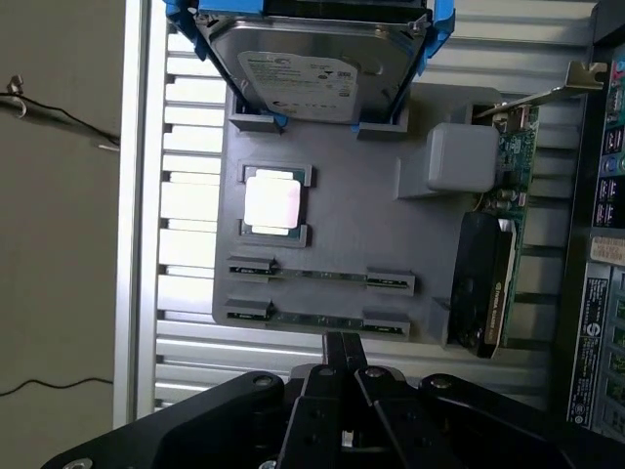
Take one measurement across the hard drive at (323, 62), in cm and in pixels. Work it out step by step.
Real size ~ 11.0 cm
Endpoints: (213, 62), (425, 62)
Size in the image = 425 - 213 = 212 px
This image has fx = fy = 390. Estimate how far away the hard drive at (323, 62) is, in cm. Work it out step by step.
Distance = focal length * real size / size in the image = 390 * 11.0 / 212 = 20.2 cm
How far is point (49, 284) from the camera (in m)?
1.320
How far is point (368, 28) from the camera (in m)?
0.158
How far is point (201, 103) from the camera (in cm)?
31.8
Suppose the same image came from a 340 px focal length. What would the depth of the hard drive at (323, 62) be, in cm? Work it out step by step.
Distance = focal length * real size / size in the image = 340 * 11.0 / 212 = 17.6 cm
